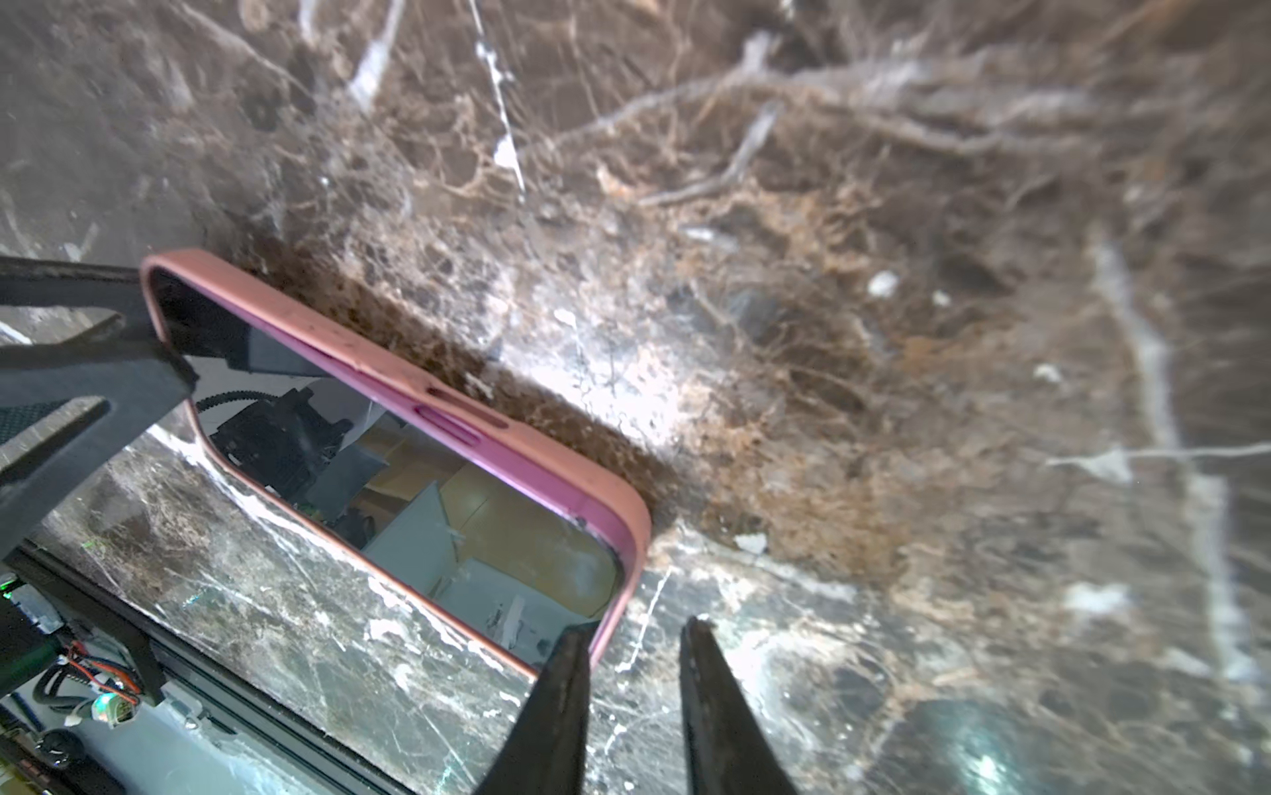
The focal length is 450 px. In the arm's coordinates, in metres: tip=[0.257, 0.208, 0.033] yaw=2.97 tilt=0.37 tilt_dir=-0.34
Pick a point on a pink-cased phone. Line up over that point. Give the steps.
Pink-cased phone: at (531, 462)
Spot straight below the gripper: (662, 569)
Offset right in the picture ≈ -0.027 m
Offset up in the picture ≈ 0.032 m
Picture right, in the arm's axes = (cos(yaw), sin(yaw)) = (cos(2.97), sin(2.97)) = (-0.985, 0.171)
Picture up, in the arm's axes = (-sin(yaw), cos(yaw)) = (-0.171, -0.985)
Move = offset right * picture right + offset up * picture up = -0.027 * (-0.985, 0.171) + 0.032 * (-0.171, -0.985) = (0.021, -0.036) m
Goal = tip + move = (0.257, 0.208) + (0.021, -0.036) = (0.278, 0.172) m
Length of the move = sqrt(0.021^2 + (-0.036)^2) = 0.042 m
Lined up before the move (within 0.02 m)? 0.042 >= 0.02, so no
